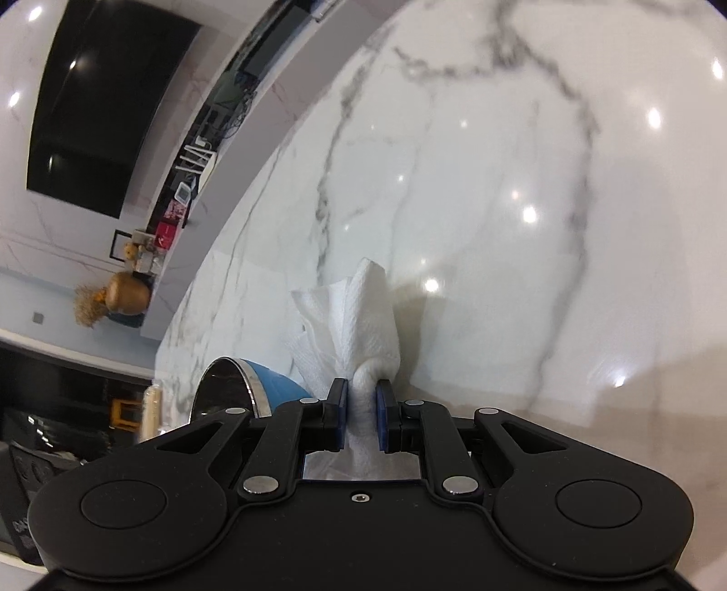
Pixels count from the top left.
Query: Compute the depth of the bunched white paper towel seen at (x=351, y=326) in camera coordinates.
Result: approximately 13.5 centimeters
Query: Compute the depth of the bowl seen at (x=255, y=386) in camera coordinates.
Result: approximately 14.8 centimeters
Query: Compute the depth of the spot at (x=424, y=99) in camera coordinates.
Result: approximately 22.8 centimeters
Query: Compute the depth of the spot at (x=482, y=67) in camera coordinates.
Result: approximately 18.8 centimeters
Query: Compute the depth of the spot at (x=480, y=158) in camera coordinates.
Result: approximately 17.6 centimeters
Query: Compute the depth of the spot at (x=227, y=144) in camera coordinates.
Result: approximately 132.9 centimeters
